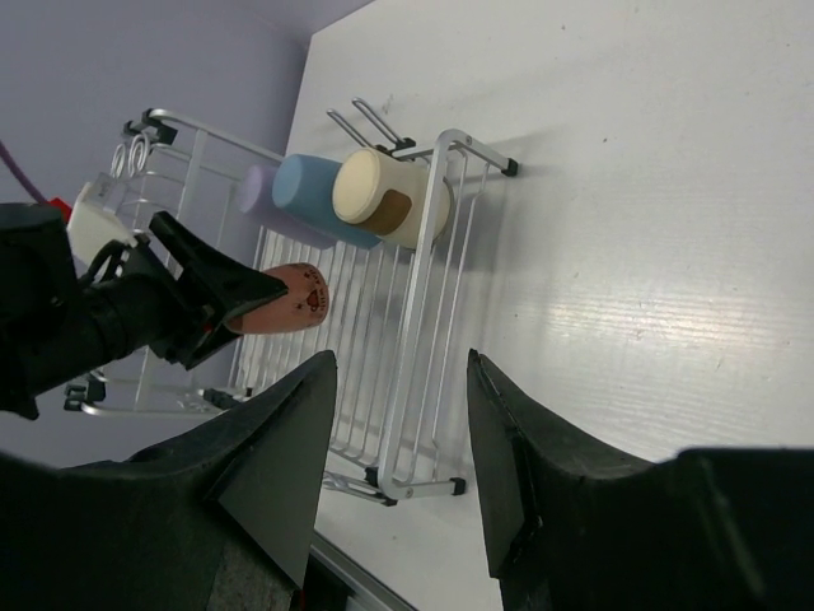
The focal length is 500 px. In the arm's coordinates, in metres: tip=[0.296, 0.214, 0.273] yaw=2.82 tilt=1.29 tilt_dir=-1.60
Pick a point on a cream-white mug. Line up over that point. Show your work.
Cream-white mug: pixel (379, 190)
Going straight down, the gripper lands at: (699, 412)
Error right in the image ~ -0.167 m
Error up in the image ~ 0.176 m
Image right, in the arm's axes = (cos(yaw), sin(yaw)) = (cos(2.82), sin(2.82)) = (-0.949, 0.316)
Image up, in the arm's axes = (-sin(yaw), cos(yaw)) = (-0.316, -0.949)
Move = error right * image right + error up * image up = -0.167 * (-0.949, 0.316) + 0.176 * (-0.316, -0.949) = (0.103, -0.220) m
Target = tip + move = (0.296, 0.214) + (0.103, -0.220) = (0.399, -0.006) m
Length of the move = sqrt(0.103**2 + (-0.220)**2) = 0.243 m
Lined up already (within 0.02 m)? 0.243 >= 0.02, so no
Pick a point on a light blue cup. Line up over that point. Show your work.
Light blue cup: pixel (303, 181)
Going straight down, the gripper lands at: (699, 412)
Error right in the image ~ -0.244 m
Error up in the image ~ 0.207 m
Image right, in the arm's axes = (cos(yaw), sin(yaw)) = (cos(2.82), sin(2.82)) = (-0.949, 0.316)
Image up, in the arm's axes = (-sin(yaw), cos(yaw)) = (-0.316, -0.949)
Move = error right * image right + error up * image up = -0.244 * (-0.949, 0.316) + 0.207 * (-0.316, -0.949) = (0.166, -0.274) m
Target = tip + move = (0.296, 0.214) + (0.166, -0.274) = (0.462, -0.060) m
Length of the move = sqrt(0.166**2 + (-0.274)**2) = 0.320 m
Lined up already (within 0.02 m)? 0.320 >= 0.02, so no
